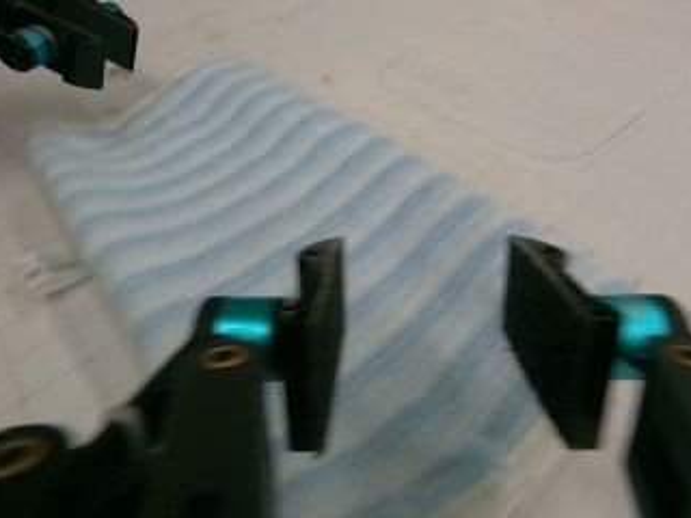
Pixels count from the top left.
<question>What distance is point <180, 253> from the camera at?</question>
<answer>20.2 cm</answer>
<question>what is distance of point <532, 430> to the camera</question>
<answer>13.5 cm</answer>
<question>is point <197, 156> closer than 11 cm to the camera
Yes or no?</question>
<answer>No</answer>
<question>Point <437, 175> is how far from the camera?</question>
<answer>20.6 cm</answer>
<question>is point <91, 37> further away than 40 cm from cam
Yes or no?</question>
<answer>No</answer>
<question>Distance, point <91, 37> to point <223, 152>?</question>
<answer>7.7 cm</answer>
